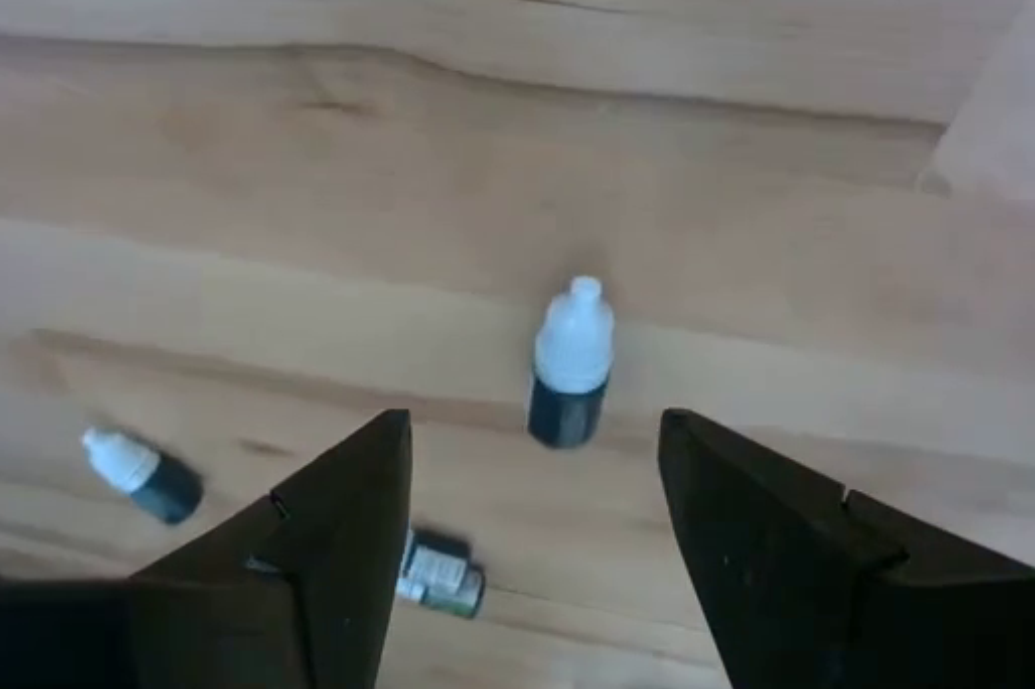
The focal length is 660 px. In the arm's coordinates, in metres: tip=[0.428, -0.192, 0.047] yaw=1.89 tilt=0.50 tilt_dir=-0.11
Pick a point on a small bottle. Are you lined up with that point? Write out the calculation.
Small bottle: pixel (574, 337)
Where the gripper would land: (582, 287)
Offset right in the image ~ 0.001 m
Offset up in the image ~ -0.011 m
Image right, in the arm's axes = (cos(yaw), sin(yaw)) = (cos(1.89), sin(1.89)) = (-0.314, 0.949)
Image up, in the arm's axes = (-sin(yaw), cos(yaw)) = (-0.949, -0.314)
Move = offset right * image right + offset up * image up = 0.001 * (-0.314, 0.949) + (-0.011) * (-0.949, -0.314) = (0.010, 0.004) m
Goal = tip + move = (0.428, -0.192) + (0.010, 0.004) = (0.438, -0.188) m
Distance to move = sqrt(0.010**2 + 0.004**2) = 0.011 m
Lined up (within 0.02 m)? 0.011 < 0.02, so yes
